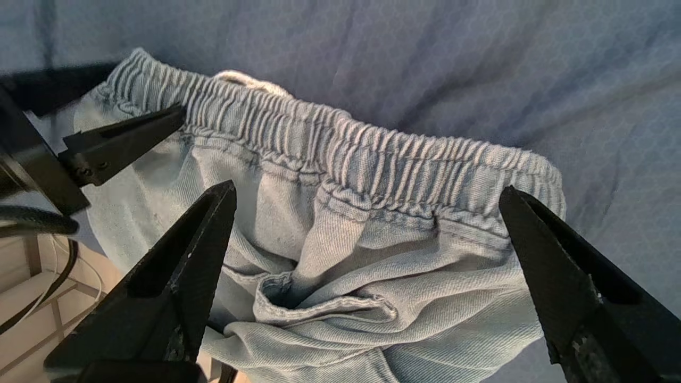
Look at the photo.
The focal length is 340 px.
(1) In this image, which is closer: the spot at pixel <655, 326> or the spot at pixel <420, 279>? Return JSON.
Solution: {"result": "spot at pixel <655, 326>"}
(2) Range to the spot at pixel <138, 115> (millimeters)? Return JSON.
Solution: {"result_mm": 228}
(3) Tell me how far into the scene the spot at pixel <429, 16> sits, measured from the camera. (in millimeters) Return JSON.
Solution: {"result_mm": 164}
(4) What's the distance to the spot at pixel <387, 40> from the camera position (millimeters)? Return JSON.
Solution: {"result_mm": 171}
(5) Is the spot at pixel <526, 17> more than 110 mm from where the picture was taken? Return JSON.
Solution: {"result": true}
